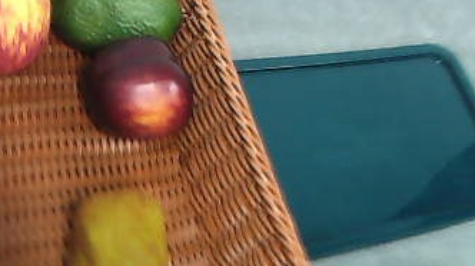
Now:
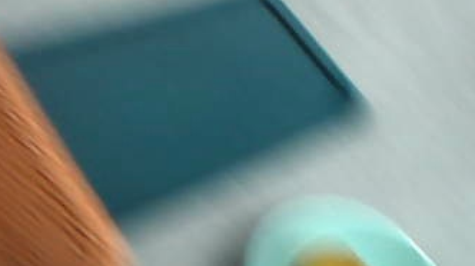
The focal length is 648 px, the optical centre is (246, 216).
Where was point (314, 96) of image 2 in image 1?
out of view
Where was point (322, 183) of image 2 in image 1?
[474, 256]
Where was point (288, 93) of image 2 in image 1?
[460, 163]
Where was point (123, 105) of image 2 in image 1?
[316, 142]
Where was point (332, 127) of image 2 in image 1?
out of view
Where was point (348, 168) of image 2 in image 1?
out of view
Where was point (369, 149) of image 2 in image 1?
out of view
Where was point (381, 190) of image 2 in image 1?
out of view
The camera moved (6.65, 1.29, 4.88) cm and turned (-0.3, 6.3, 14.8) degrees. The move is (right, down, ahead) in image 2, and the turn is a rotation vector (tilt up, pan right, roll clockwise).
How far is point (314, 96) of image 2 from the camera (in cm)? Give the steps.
Same point in image 1: out of view, so can't triangulate
Depth by eye ≈ 50.7 cm
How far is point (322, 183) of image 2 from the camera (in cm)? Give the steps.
Same point in image 1: (474, 256)
Lens distortion: small
With the camera's turn undone = (474, 256) rotated by (0.3, -6.3, -14.8) degrees = (399, 203)
Shift in x = 399 - 322 = 77 px
Pixels from centre = 399 - 246 = 153 px
Depth = (focal length · move right - pixels from centre · move ahead) / shift = (648 · 6.65 - 153 · 4.88) / 77 = (4309.2 - 746.64) / 77 = 3562.56 / 77 = 46.3 cm
